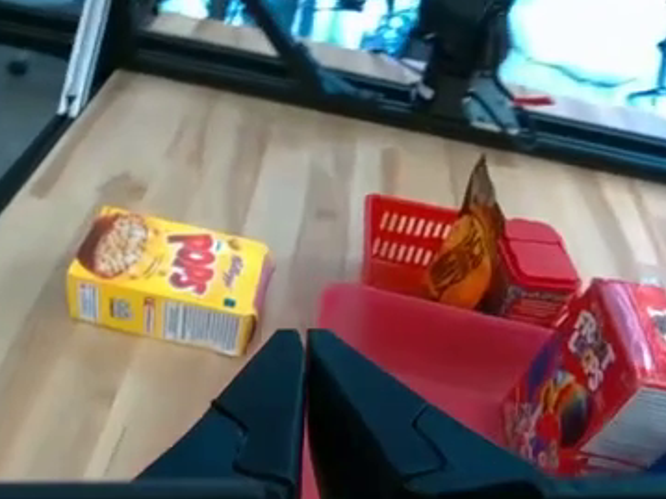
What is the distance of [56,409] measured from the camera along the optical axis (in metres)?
0.336

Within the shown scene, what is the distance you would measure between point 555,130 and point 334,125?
0.250 m

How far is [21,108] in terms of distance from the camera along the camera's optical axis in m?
0.576

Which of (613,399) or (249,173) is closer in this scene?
(613,399)

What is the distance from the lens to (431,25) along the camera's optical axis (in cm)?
62.3

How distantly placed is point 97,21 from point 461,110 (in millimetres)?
387

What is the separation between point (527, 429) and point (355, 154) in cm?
33.0

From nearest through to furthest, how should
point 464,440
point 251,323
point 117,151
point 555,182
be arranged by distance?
point 464,440 < point 251,323 < point 117,151 < point 555,182

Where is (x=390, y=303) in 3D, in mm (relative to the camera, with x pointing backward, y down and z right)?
(-378, 33, 34)

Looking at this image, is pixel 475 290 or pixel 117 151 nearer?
pixel 475 290

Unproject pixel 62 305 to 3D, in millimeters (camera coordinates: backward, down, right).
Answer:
(-392, 38, -185)

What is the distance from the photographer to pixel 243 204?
0.517m

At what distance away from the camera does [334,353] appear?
0.308 ft

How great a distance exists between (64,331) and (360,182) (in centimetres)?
30.8

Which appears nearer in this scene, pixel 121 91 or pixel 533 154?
pixel 121 91

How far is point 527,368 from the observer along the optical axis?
1.313 ft

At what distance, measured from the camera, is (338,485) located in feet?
0.273

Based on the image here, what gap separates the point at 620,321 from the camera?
31.5 centimetres

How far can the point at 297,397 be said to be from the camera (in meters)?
0.077

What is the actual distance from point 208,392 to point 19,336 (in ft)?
0.419

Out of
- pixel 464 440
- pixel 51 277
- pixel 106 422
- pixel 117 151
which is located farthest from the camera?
pixel 117 151

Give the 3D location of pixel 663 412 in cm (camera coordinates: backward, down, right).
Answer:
(-30.0, 7.7, 15.3)

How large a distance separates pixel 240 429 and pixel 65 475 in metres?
0.295
